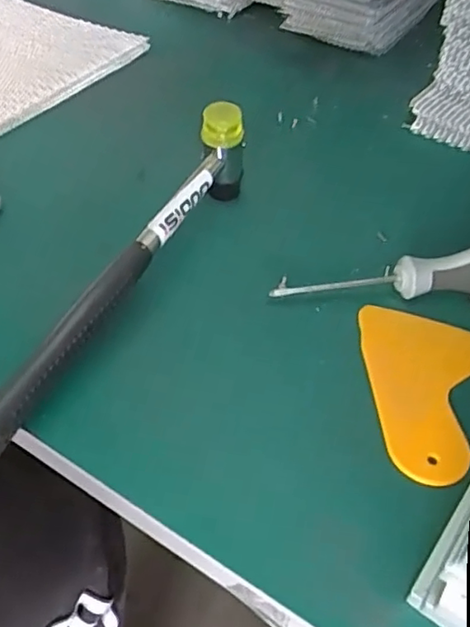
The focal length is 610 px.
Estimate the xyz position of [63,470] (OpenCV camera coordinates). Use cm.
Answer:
(-7.7, 7.1, 27.4)

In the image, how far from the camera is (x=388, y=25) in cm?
56.3

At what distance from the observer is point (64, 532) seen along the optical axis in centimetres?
44.3

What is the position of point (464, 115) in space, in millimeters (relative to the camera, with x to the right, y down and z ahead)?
(176, -152, 469)

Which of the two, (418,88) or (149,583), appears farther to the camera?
(149,583)

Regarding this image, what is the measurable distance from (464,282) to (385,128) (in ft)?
0.629

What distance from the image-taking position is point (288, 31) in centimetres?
58.0

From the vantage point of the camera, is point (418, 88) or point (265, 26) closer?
point (418, 88)

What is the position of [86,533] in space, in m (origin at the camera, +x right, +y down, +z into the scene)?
(-0.112, 0.165, 0.455)

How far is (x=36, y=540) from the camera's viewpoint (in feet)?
1.404

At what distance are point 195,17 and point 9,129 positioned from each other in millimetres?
262

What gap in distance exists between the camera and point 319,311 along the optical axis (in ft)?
1.115

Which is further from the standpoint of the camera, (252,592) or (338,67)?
(338,67)

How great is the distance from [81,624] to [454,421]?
341 mm

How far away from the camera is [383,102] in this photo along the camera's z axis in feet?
1.656

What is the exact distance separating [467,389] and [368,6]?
14.75 inches

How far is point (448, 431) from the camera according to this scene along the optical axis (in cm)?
28.5

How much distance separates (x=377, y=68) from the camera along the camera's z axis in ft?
1.821

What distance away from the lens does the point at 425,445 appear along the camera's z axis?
0.280 meters

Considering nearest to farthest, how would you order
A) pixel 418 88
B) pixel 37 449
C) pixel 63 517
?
1. pixel 37 449
2. pixel 63 517
3. pixel 418 88

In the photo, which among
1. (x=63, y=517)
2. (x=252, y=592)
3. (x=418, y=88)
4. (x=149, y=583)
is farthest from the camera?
(x=149, y=583)

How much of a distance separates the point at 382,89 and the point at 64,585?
0.471 meters

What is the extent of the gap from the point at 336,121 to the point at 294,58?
105 mm
